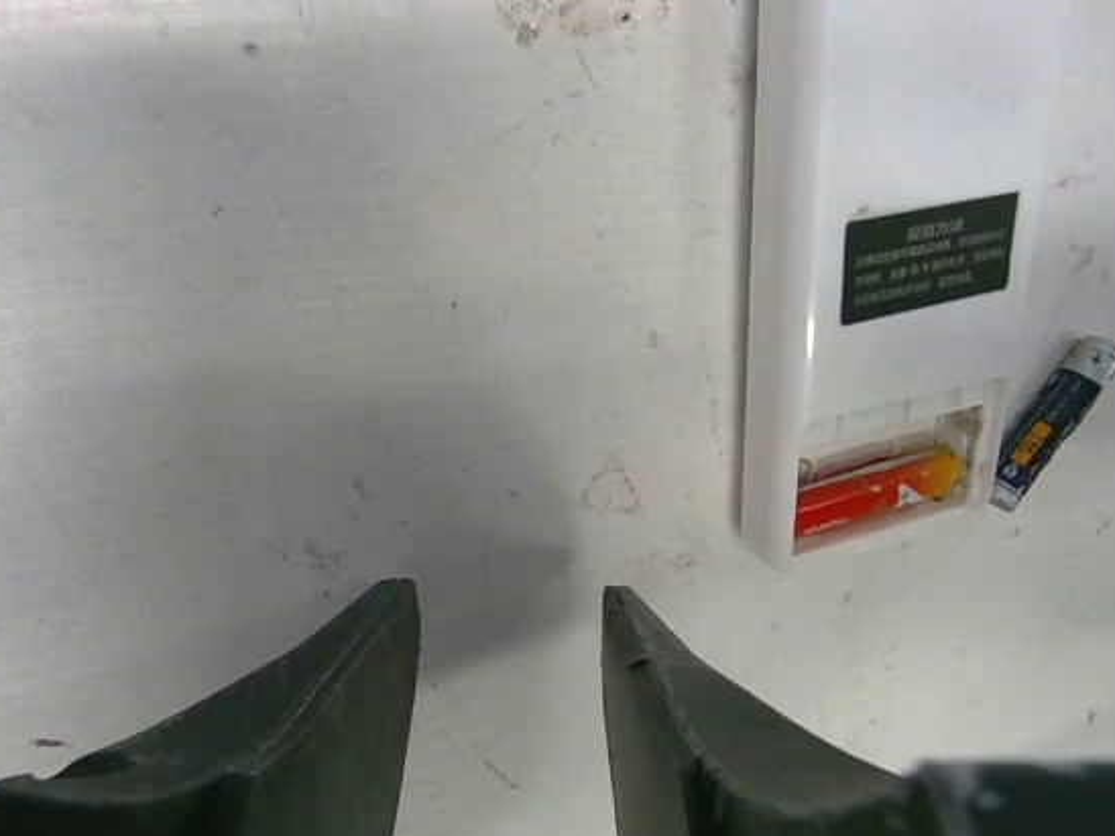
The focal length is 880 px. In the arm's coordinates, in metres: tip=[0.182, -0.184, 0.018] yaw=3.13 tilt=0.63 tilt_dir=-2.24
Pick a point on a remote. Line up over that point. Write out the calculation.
Remote: at (884, 123)
Where the gripper would land: (484, 569)
Offset right in the image ~ 0.060 m
Offset up in the image ~ 0.075 m
Image right, in the arm's axes = (cos(yaw), sin(yaw)) = (cos(3.13), sin(3.13)) = (-1.000, 0.012)
Image up, in the arm's axes = (-sin(yaw), cos(yaw)) = (-0.012, -1.000)
Move = offset right * image right + offset up * image up = 0.060 * (-1.000, 0.012) + 0.075 * (-0.012, -1.000) = (-0.061, -0.074) m
New position = tip + move = (0.182, -0.184) + (-0.061, -0.074) = (0.121, -0.258) m
Distance to move = sqrt((-0.061)**2 + (-0.074)**2) = 0.096 m
Lined up already (within 0.02 m)? 0.096 >= 0.02, so no
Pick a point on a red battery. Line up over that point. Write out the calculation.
Red battery: at (879, 495)
Where the gripper would land: (484, 569)
Offset right in the image ~ 0.078 m
Offset up in the image ~ 0.008 m
Image right, in the arm's axes = (cos(yaw), sin(yaw)) = (cos(3.13), sin(3.13)) = (-1.000, 0.012)
Image up, in the arm's axes = (-sin(yaw), cos(yaw)) = (-0.012, -1.000)
Move = offset right * image right + offset up * image up = 0.078 * (-1.000, 0.012) + 0.008 * (-0.012, -1.000) = (-0.078, -0.007) m
New position = tip + move = (0.182, -0.184) + (-0.078, -0.007) = (0.104, -0.191) m
Distance to move = sqrt((-0.078)**2 + (-0.007)**2) = 0.078 m
Lined up already (within 0.02 m)? 0.078 >= 0.02, so no
